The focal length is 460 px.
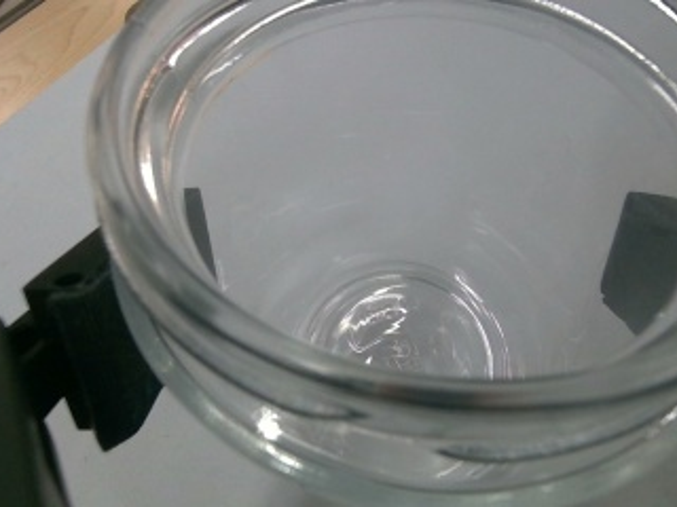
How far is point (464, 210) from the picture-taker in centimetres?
18.8

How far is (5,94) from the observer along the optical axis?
0.287 meters

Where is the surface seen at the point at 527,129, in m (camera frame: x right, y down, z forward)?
(0.082, -0.054, 0.192)

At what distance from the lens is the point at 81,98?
0.254 m

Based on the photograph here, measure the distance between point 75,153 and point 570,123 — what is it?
0.764ft

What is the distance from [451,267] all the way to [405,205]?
0.032 meters

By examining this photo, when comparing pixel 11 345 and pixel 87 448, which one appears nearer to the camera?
pixel 11 345

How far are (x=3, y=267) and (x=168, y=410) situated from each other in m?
0.102

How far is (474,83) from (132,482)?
0.203 m

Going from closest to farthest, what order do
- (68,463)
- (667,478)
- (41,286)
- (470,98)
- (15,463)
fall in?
(15,463) → (41,286) → (667,478) → (68,463) → (470,98)

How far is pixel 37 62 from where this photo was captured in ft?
0.990

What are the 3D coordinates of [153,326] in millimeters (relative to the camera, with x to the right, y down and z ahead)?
(-30, 12, 77)

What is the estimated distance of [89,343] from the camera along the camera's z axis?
0.244 ft

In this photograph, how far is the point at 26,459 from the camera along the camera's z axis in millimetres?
52

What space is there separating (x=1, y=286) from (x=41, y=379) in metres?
0.159

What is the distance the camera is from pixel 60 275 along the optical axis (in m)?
0.078

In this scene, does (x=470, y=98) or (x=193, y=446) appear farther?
(x=470, y=98)

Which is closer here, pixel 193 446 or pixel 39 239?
pixel 193 446

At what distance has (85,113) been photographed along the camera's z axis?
249 mm

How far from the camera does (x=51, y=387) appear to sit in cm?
7.5

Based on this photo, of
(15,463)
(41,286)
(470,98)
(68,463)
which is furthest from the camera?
(470,98)

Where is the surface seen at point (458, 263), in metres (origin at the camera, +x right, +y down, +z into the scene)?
(0.049, 0.004, 0.183)
